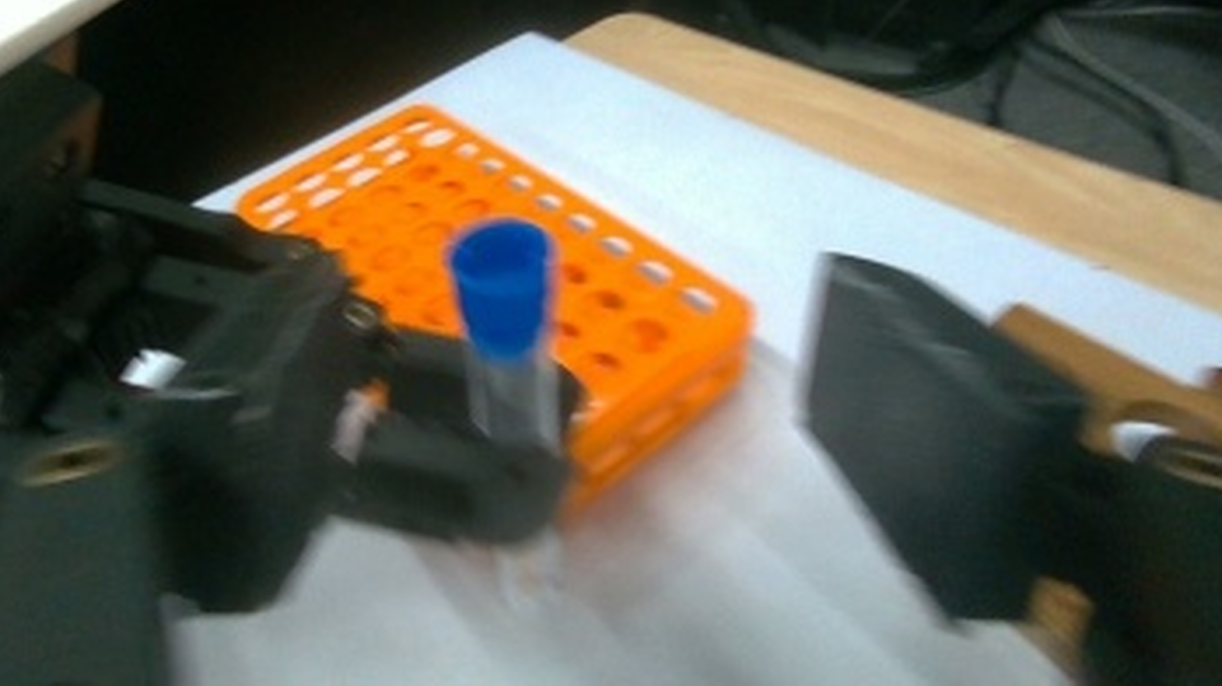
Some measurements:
### Planning a pinch grasp on the blue cap near (502,257): how wide is it?
0.5 inches

### How far back from the lens is the blue cap near (502,257)?
4.7 inches

### So how far away from us is the orange rack near (414,176) in this picture?
15.1 inches

### how far apart the orange rack near (414,176) and the blue cap near (502,257)
10.7 inches

